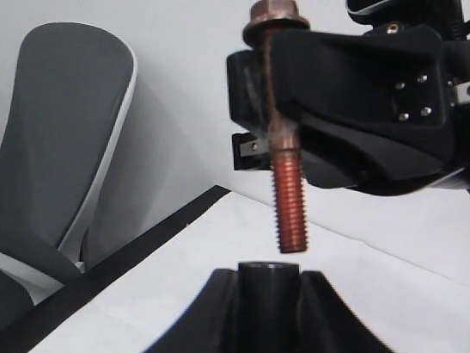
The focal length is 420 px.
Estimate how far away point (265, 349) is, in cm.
10.2
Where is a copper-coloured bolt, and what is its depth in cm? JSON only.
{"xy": [288, 198], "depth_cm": 11.8}
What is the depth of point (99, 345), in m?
0.468
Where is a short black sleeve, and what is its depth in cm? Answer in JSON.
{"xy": [267, 344], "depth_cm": 10.2}
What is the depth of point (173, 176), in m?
0.876
